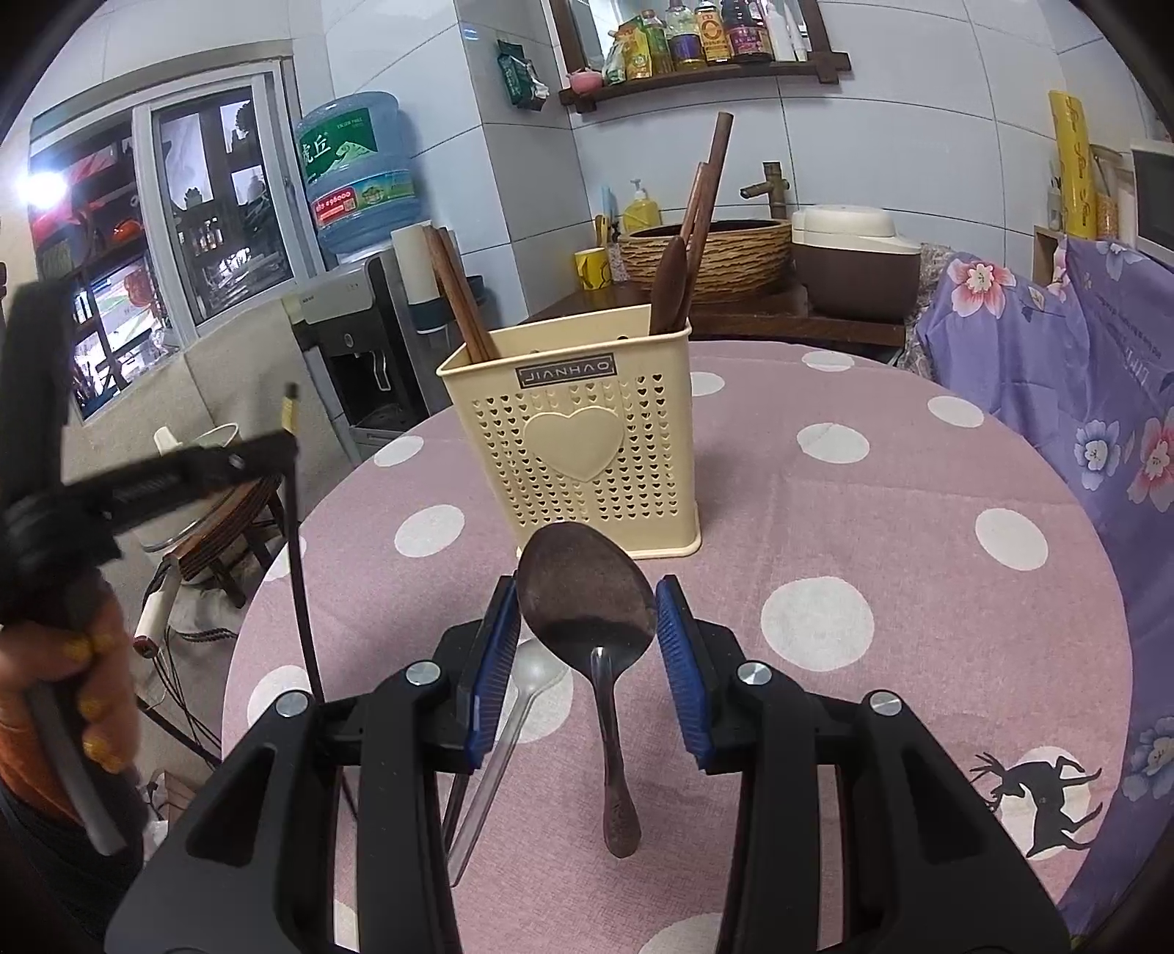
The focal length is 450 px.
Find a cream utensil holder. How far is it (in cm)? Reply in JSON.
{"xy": [580, 422], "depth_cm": 24.9}
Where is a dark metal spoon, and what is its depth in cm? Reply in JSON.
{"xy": [585, 597], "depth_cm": 11.1}
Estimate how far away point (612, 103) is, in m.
0.929
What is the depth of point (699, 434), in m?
0.427
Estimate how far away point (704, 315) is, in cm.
75.7
